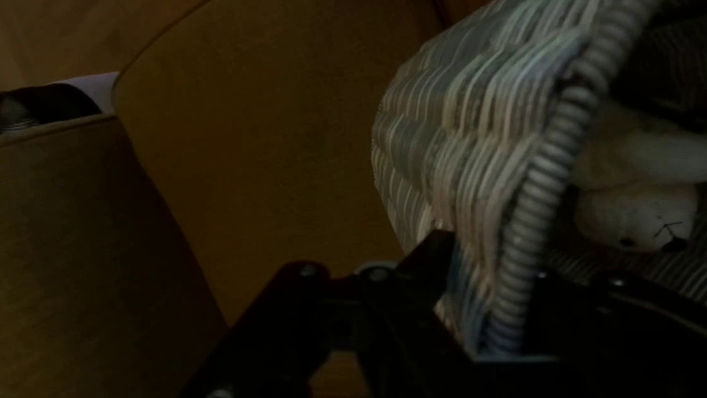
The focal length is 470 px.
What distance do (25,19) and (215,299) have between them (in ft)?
5.24

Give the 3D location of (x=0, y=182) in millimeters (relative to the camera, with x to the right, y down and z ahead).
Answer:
(-495, -23, 669)

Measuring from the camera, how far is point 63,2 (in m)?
1.62

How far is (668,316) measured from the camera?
107mm

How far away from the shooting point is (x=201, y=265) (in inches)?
31.73

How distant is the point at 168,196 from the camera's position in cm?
77.9

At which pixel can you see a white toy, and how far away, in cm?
(636, 216), 20.3 cm

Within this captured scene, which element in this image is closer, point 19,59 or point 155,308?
point 155,308

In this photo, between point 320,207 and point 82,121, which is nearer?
point 320,207

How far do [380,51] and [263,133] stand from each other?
204mm

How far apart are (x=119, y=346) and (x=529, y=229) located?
2.588 feet

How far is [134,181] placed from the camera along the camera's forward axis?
77.8 centimetres

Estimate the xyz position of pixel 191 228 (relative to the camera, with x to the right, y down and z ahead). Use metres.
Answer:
(-0.269, 0.050, 0.779)

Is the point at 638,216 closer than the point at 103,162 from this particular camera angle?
Yes

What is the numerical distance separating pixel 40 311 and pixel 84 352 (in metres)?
0.09

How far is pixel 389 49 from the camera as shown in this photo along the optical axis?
48.8 centimetres

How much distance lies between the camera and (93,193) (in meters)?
0.74

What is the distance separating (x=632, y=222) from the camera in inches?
8.06
